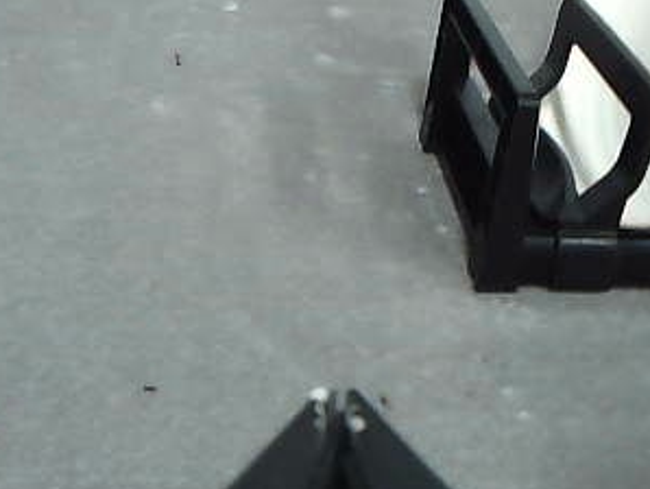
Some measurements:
How much farther the surface at 193,108 is than the surface at 572,269 from the camera: 10 centimeters.
How much farther the surface at 315,53 is than the surface at 40,134 from the camera: 11 centimeters.
How much farther the surface at 25,33 is than the surface at 206,300 from the camera: 17 centimeters.
The camera is separated from the surface at 319,339 by 33 centimeters.
